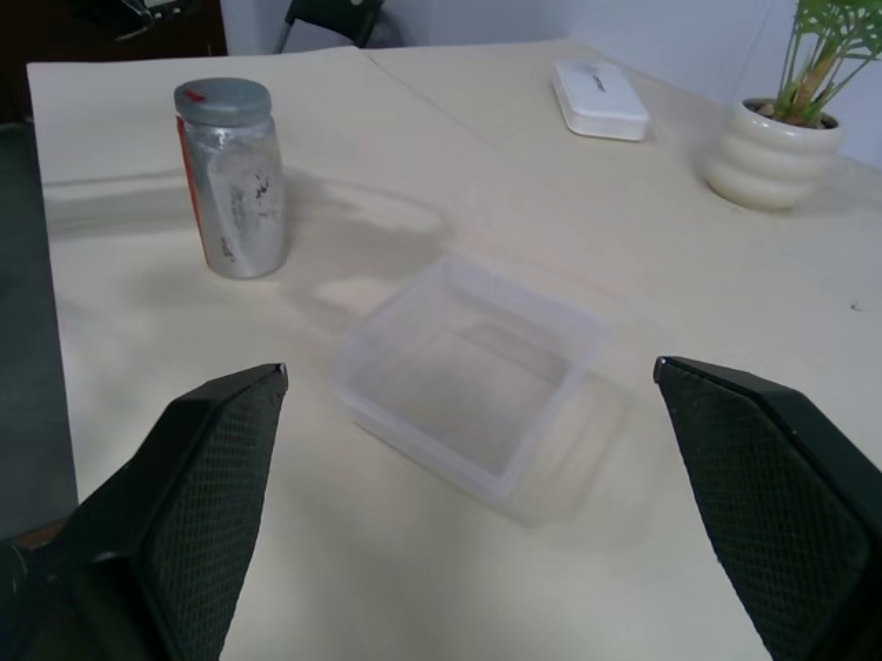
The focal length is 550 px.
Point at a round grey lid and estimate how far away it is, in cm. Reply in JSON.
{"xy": [218, 102], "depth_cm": 28.7}
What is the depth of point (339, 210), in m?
0.428
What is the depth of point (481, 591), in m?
0.210
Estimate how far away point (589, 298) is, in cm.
36.7
